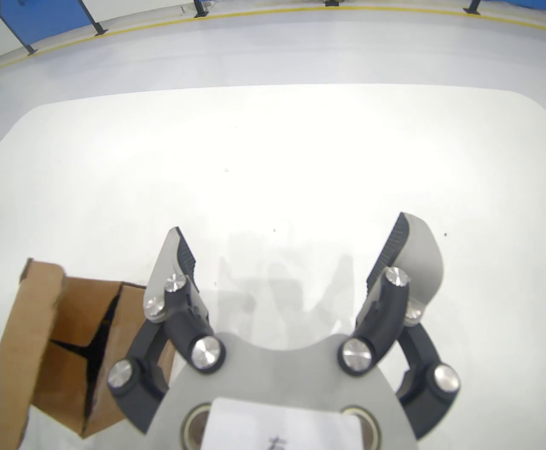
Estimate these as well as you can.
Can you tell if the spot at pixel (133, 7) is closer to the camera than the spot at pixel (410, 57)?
No
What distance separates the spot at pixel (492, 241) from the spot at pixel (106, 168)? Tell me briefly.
approx 18.7 inches
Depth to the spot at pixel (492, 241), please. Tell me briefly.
Close to 7.6 inches.
